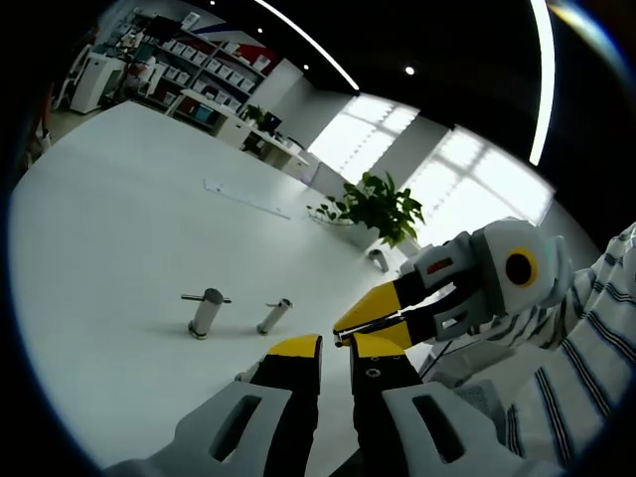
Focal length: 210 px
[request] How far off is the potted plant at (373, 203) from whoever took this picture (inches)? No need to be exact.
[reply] Estimated at 37 in.
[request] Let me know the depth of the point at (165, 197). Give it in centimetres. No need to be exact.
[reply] Estimated at 30 cm.
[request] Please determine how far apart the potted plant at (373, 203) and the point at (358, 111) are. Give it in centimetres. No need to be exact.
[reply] I'd say 385 cm.
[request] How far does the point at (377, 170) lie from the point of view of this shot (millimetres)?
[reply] It's roughly 3060 mm from the lens.
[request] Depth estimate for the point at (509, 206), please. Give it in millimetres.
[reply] 1893 mm, roughly.
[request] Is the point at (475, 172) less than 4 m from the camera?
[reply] yes
